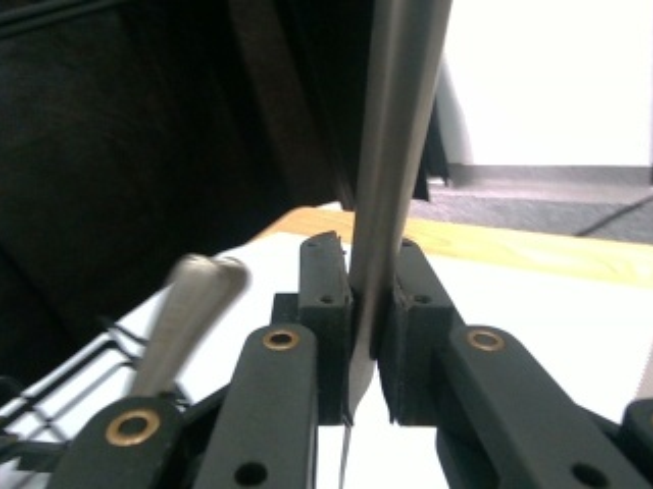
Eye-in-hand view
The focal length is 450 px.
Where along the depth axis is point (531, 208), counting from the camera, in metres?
1.673 m

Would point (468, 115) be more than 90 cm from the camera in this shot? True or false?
True

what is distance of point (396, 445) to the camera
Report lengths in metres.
0.282 m

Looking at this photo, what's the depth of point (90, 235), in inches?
46.6 in

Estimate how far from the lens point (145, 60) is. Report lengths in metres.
1.208 m

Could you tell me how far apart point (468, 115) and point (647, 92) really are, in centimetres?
61.2 cm

